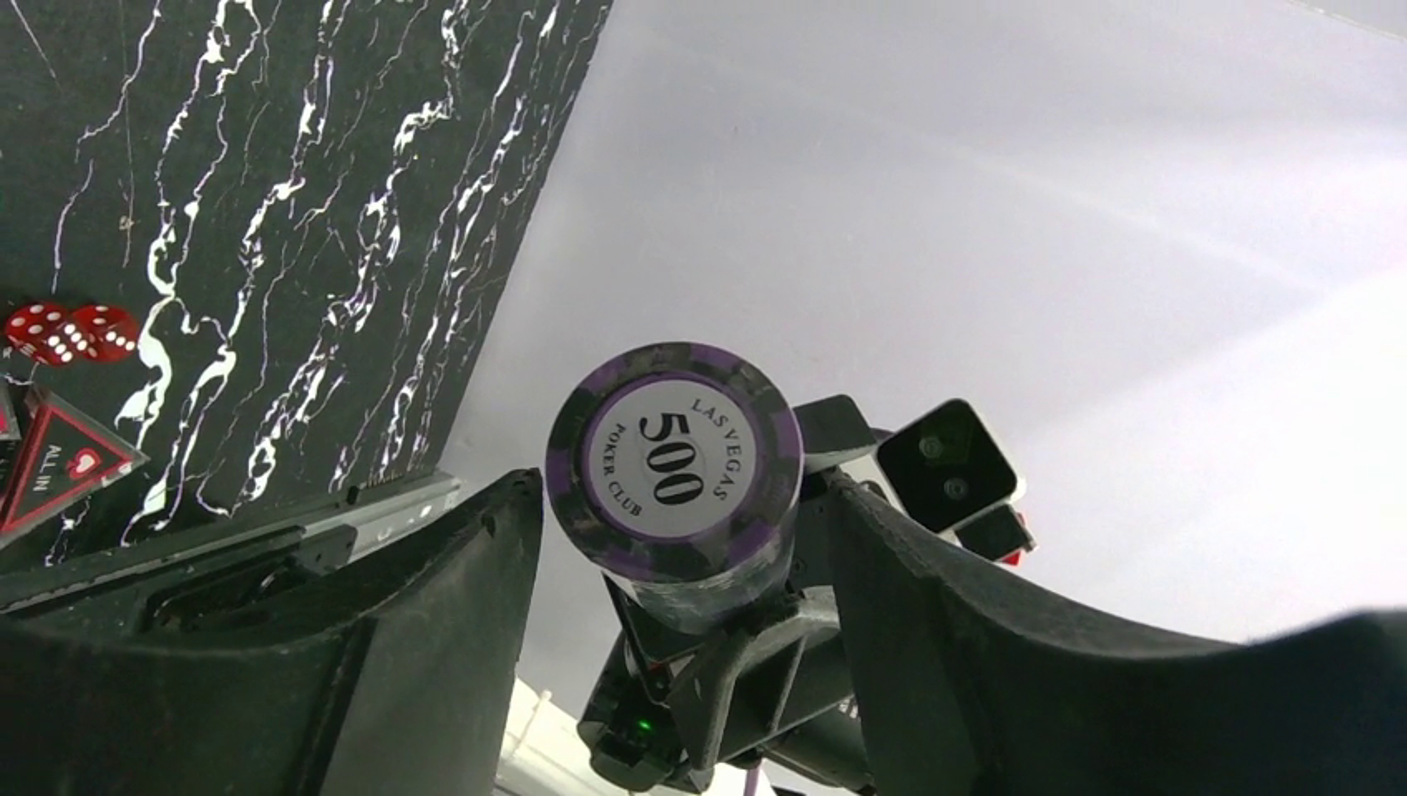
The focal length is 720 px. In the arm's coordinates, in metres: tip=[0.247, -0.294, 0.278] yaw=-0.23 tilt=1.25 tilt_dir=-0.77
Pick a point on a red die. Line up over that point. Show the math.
Red die: pixel (110, 327)
Where the gripper would land: left of the picture
Gap right in the picture ≈ -0.017 m (measured in the arm's xy plane; from this camera angle, the point appears right of the landing spot)
Gap up in the picture ≈ -0.129 m
Picture right, in the arm's axes = (cos(yaw), sin(yaw)) = (cos(-0.23), sin(-0.23)) = (0.974, -0.228)
Picture up, in the arm's axes = (-sin(yaw), cos(yaw)) = (0.228, 0.974)
Move = gap right × picture right + gap up × picture up = -0.017 × (0.974, -0.228) + (-0.129) × (0.228, 0.974) = (-0.046, -0.122) m
New position = tip + move = (0.247, -0.294) + (-0.046, -0.122) = (0.201, -0.416) m
Length of the move = √((-0.046)² + (-0.122)²) = 0.130 m
Already lined up (within 0.02 m)? 0.130 ≥ 0.02, so no
